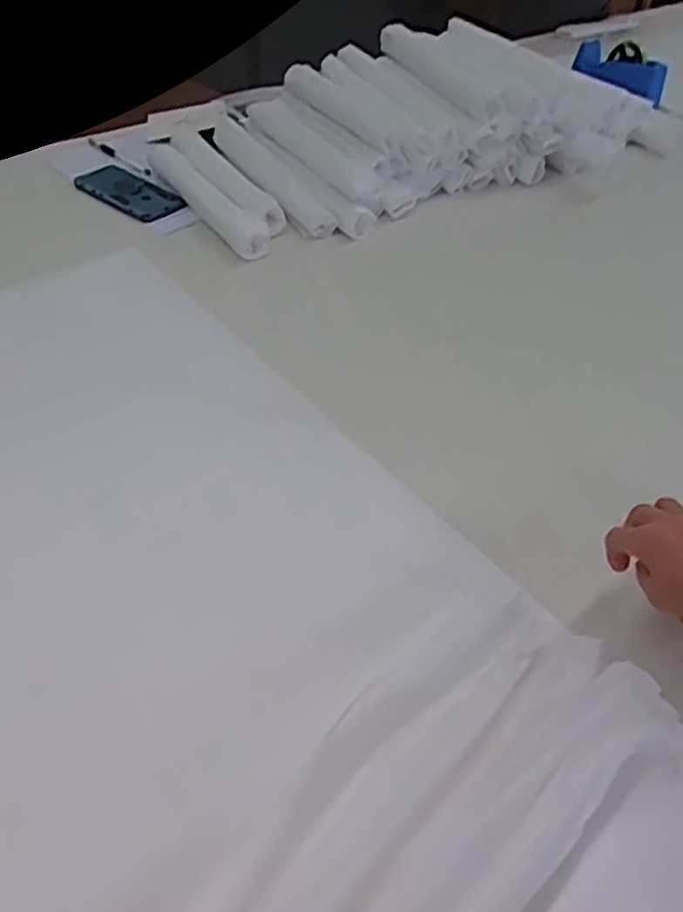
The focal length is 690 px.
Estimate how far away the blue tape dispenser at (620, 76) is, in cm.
128.8
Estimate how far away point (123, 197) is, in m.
0.969
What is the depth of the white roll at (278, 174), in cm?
101.0
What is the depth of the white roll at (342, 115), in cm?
101.4
